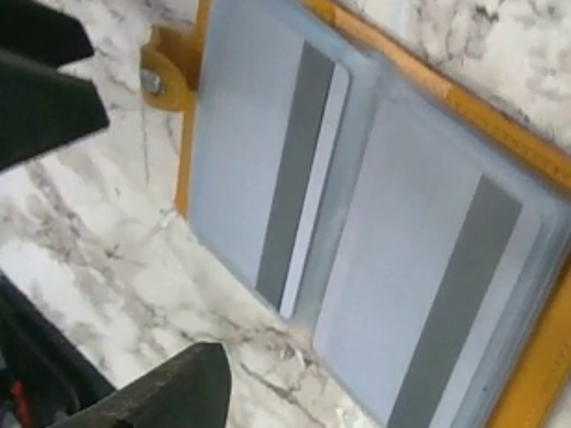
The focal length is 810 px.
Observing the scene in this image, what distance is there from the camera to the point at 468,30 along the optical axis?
18.4cm

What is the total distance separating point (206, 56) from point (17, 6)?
0.176 feet

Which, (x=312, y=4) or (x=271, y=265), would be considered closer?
(x=312, y=4)

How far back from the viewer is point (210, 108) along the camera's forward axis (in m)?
0.26

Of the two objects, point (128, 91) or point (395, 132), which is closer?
point (395, 132)

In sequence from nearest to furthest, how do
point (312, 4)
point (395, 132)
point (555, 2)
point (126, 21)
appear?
point (555, 2), point (395, 132), point (312, 4), point (126, 21)

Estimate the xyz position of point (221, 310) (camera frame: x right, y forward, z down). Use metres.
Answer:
(-0.022, 0.305, 0.036)

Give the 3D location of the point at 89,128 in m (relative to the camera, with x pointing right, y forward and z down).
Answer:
(-0.049, 0.223, -0.022)

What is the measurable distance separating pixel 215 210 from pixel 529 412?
4.93 inches

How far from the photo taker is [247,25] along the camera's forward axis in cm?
23.9

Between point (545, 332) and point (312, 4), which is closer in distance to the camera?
point (545, 332)

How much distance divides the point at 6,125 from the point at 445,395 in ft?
0.42

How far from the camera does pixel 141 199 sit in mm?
335

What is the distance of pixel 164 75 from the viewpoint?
27.0cm

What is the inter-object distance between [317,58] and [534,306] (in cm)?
8.9

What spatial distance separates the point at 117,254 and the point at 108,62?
8.4cm

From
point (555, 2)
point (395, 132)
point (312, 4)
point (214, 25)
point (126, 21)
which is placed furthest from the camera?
point (126, 21)

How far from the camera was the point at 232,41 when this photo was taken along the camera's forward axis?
246 mm

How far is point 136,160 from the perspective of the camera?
33.1 cm

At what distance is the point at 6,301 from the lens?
0.49 meters

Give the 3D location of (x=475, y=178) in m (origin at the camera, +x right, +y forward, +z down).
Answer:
(0.044, 0.182, -0.008)

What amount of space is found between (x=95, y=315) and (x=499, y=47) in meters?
0.28

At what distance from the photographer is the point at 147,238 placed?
34.0 cm
